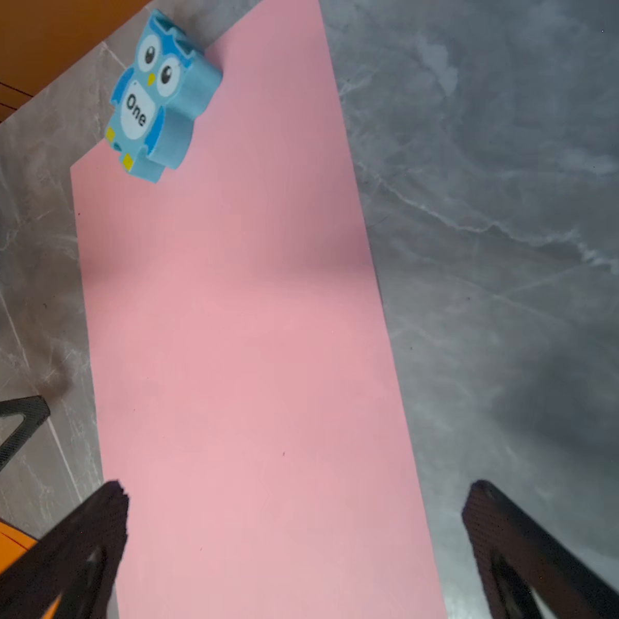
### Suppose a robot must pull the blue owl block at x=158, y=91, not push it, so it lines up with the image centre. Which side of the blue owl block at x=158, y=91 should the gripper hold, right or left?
right

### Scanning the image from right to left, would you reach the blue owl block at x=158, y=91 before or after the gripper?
after

